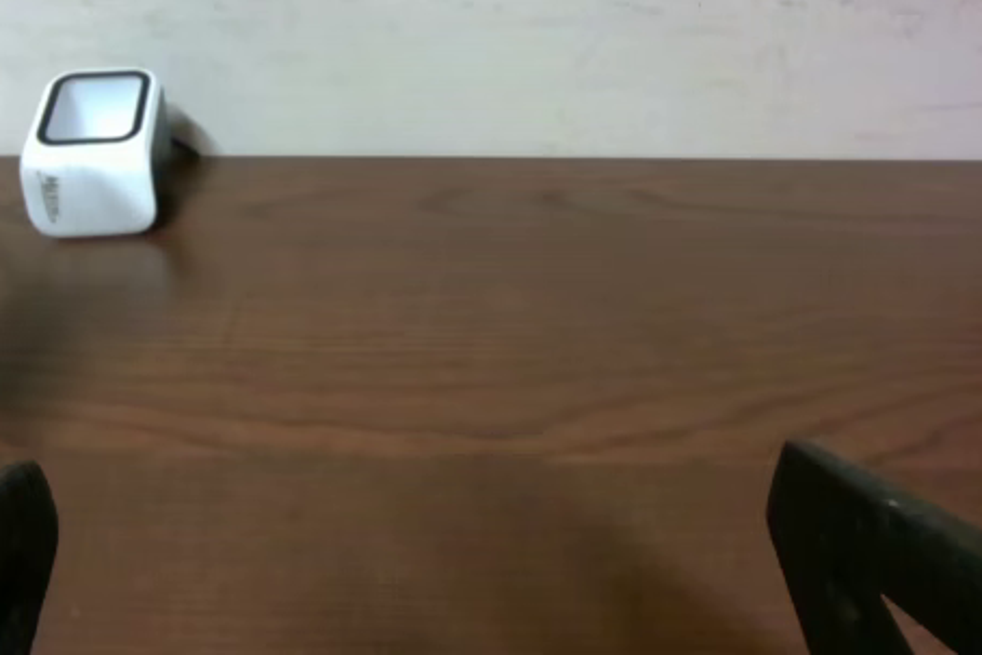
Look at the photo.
How far into the scene is the white barcode scanner near (98,145), counting from the camera?
Around 0.471 m

Left/right offset of the white barcode scanner near (98,145) with respect to the end effector?
Left by 0.205 m

